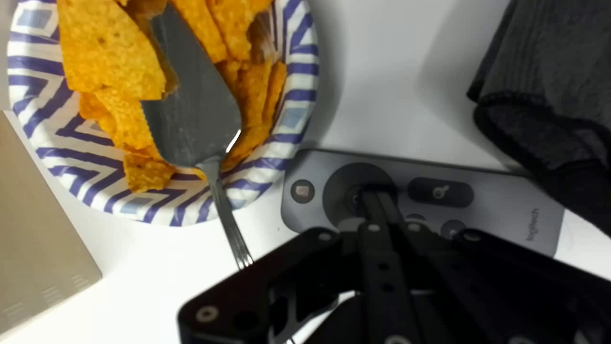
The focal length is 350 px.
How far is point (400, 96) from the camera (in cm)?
18.1
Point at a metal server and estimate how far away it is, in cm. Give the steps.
Position in the image: (195, 109)
Endpoints: (166, 161), (240, 115)
Size in the image = √((240 - 166)² + (161 - 115)²) = 87 px
Actual size ≈ 4.4 cm
Distance = focal length × actual size / size in the image = 350 × 4.4 / 87 = 17.7 cm
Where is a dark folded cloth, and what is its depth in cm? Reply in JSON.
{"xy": [549, 62], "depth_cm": 12.8}
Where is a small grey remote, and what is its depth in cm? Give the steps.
Position in the image: (500, 205)
Endpoints: (283, 188), (563, 215)
Size in the image = √((563 - 283)² + (215 - 188)²) = 281 px
Actual size ≈ 14.1 cm
Distance = focal length × actual size / size in the image = 350 × 14.1 / 281 = 17.6 cm
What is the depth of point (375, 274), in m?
0.094
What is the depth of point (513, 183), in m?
0.173
